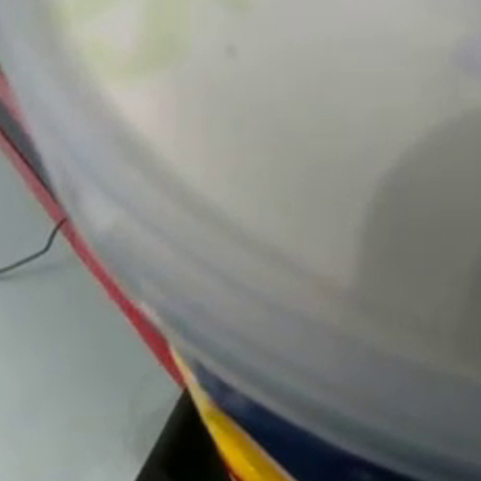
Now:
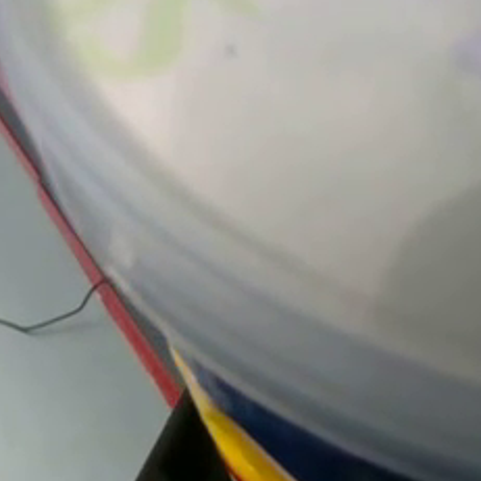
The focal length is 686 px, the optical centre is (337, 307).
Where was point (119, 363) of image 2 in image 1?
[90, 304]
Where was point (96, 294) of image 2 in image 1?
[61, 234]
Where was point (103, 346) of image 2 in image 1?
[71, 288]
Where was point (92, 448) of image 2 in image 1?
[68, 391]
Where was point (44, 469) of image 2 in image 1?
[21, 415]
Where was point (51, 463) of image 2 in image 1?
[27, 408]
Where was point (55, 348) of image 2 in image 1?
[22, 292]
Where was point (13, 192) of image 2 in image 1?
out of view
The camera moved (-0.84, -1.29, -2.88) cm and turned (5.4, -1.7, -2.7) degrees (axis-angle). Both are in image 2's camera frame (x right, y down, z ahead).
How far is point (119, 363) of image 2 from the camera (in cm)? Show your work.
In image 1: (90, 304)
Lens distortion: small
With the camera's turn undone = (90, 304) rotated by (-5.4, 1.7, 2.7) degrees = (111, 357)
Disparity in x = 111 - 119 = -8 px, too small to triangulate
Estimated depth ≈ 133.0 cm
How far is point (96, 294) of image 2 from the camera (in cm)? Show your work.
In image 1: (61, 234)
Lens distortion: small
With the camera's turn undone = (61, 234) rotated by (-5.4, 1.7, 2.7) degrees = (88, 287)
Disparity in x = 88 - 96 = -8 px, too small to triangulate
Estimated depth ≈ 140.6 cm
